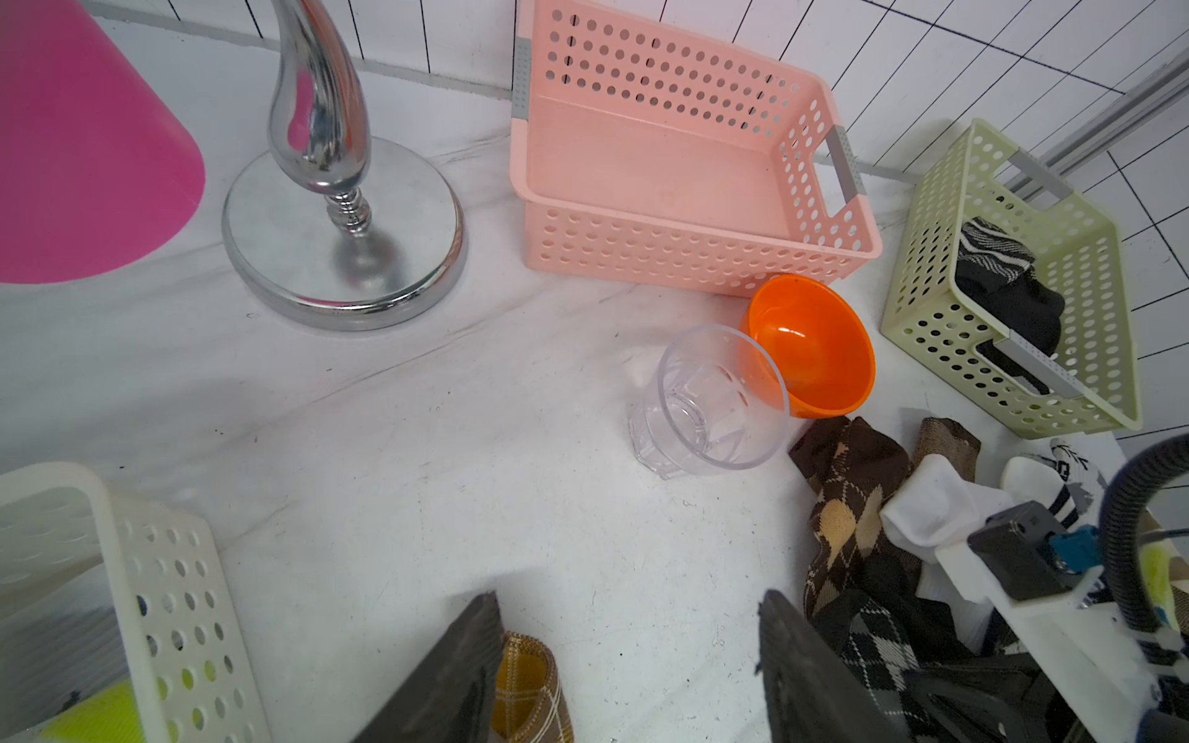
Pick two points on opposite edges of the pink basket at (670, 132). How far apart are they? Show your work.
Physical size ~ 22.3 cm
Opposite edges: (680, 287), (711, 40)
Size in the image = sqrt((711 - 680)**2 + (287 - 40)**2) = 249 px
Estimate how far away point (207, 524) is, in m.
0.219
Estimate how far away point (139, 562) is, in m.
0.160
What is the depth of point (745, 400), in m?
0.277
